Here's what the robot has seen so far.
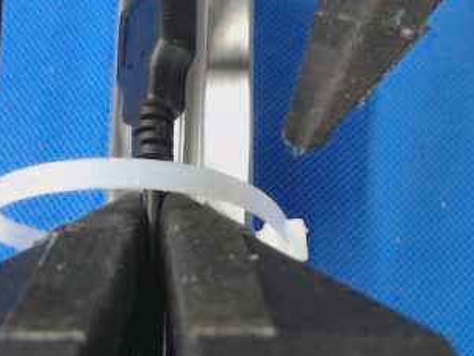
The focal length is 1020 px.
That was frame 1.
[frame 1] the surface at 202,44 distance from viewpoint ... 221 mm
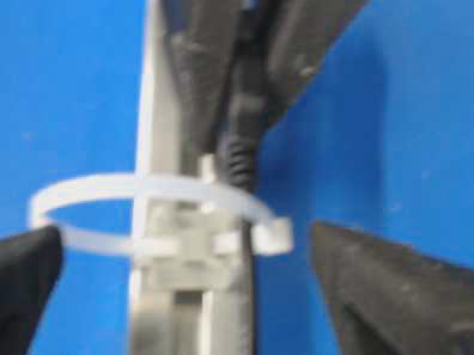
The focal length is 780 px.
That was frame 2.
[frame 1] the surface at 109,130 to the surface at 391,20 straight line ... 120 mm
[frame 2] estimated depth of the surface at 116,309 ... 216 mm
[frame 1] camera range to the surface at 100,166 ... 147 mm
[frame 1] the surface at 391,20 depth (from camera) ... 130 mm
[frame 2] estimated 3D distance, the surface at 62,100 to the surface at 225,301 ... 91 mm
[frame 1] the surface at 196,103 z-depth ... 216 mm
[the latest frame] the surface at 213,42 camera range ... 150 mm
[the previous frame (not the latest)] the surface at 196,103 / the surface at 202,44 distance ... 14 mm
